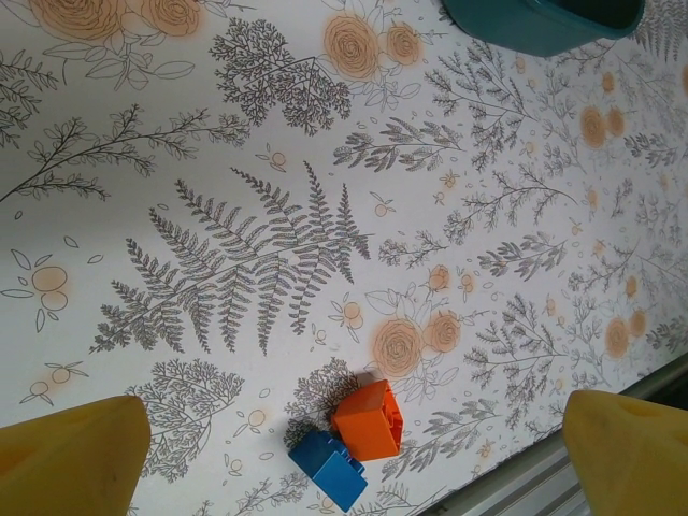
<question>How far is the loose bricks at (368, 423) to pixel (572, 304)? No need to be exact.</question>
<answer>9 in</answer>
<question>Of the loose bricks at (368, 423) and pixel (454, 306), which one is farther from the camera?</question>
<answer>Pixel (454, 306)</answer>
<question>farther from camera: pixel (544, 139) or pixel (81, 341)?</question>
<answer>Pixel (544, 139)</answer>
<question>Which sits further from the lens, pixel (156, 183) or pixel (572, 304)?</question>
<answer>Pixel (572, 304)</answer>
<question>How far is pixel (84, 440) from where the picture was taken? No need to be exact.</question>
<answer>3 in</answer>
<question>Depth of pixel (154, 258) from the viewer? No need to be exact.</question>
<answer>8 in</answer>
